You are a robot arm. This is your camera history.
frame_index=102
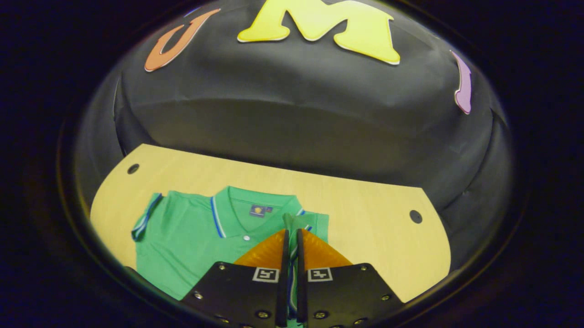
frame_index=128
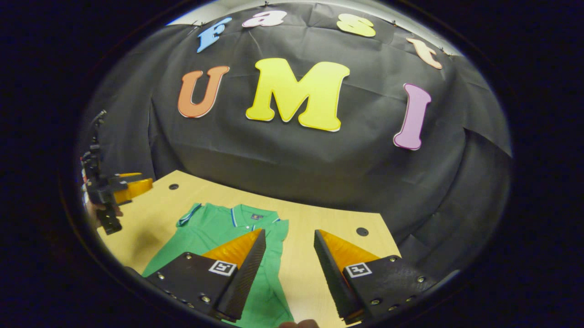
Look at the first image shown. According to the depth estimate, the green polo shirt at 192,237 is 16.2 cm from the camera.
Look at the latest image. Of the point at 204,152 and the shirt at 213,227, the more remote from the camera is the point at 204,152.
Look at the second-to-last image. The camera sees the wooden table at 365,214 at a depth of 27.7 cm.
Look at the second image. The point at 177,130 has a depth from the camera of 55.4 cm.
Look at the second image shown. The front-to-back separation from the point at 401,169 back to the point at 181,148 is 10.7 cm.
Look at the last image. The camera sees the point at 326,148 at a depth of 50.6 cm.
